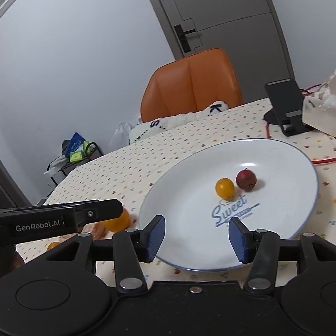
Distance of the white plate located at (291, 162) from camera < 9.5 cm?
No.
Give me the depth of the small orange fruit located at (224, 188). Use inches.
9.9 in.
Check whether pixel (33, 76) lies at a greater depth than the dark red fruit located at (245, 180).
Yes.
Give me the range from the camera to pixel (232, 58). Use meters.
1.483 m.
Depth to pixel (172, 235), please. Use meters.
0.245 m.
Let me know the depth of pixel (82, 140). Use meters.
2.020 m.
